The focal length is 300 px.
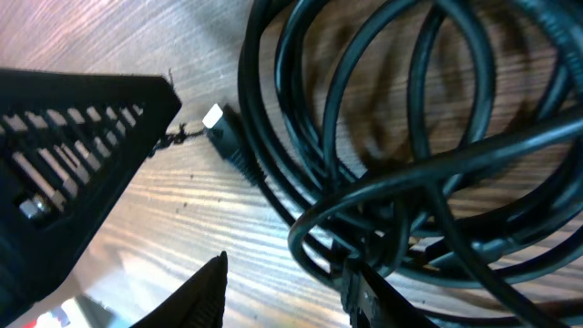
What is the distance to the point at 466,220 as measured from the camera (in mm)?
108

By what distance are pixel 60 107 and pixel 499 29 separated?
0.430 ft

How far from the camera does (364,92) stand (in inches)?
4.88

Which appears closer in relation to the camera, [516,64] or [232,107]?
[516,64]

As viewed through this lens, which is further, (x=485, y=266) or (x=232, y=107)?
(x=232, y=107)

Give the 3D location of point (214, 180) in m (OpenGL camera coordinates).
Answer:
(-0.052, -0.012, -0.208)

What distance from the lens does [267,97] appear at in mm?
154

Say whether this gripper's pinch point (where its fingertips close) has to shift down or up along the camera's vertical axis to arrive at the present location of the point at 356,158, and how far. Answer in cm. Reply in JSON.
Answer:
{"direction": "up", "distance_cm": 3.7}

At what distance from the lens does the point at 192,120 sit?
0.195m

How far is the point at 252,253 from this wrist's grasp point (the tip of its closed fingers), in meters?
0.127

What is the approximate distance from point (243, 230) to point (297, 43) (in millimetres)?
138

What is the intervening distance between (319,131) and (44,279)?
10.4 cm

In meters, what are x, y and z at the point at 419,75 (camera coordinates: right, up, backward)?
(0.044, 0.030, -0.100)

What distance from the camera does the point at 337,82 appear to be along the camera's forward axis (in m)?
0.105

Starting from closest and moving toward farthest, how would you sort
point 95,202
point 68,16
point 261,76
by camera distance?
1. point 95,202
2. point 261,76
3. point 68,16

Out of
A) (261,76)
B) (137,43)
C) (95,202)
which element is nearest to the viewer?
(95,202)

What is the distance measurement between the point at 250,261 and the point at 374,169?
13.1 centimetres

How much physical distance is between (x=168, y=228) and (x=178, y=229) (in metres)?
0.019

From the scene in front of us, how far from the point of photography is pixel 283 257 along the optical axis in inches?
7.76

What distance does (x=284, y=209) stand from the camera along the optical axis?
17.3 cm

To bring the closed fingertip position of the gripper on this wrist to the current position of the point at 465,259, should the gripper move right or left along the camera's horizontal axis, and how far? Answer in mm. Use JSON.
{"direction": "right", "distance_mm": 56}

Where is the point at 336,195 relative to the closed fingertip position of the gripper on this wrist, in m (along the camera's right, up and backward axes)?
(0.016, 0.025, 0.000)

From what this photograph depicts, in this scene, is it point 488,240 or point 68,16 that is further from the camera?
point 68,16

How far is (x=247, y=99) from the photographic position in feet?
0.412

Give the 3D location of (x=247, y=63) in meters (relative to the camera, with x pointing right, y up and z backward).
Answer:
(-0.017, 0.040, -0.119)

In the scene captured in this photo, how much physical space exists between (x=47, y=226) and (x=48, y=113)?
3.0cm

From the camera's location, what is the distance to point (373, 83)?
0.121 m
